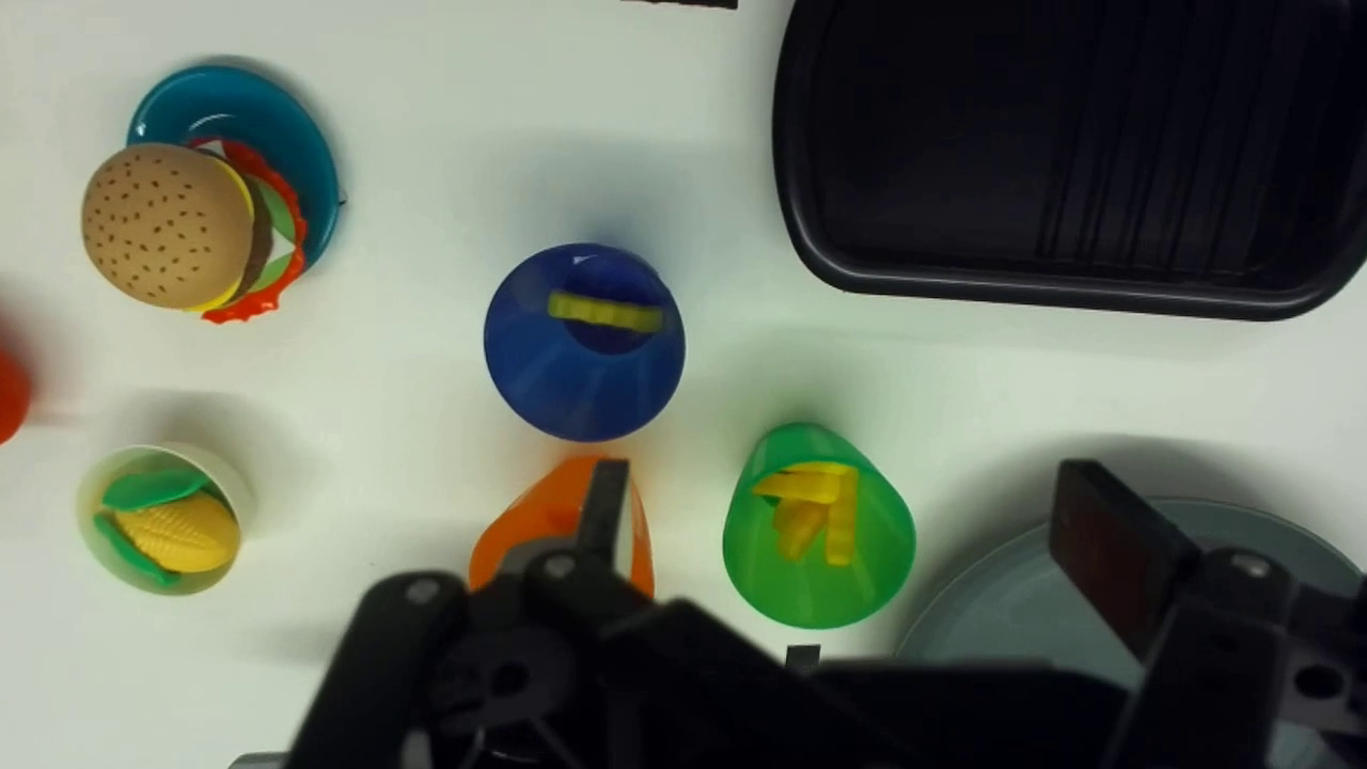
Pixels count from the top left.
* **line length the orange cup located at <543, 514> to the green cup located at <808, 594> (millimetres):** 121
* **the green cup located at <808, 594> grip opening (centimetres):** 8.1
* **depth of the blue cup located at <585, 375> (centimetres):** 36.3
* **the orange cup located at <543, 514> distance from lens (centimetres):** 33.1
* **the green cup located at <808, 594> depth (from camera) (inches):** 13.5
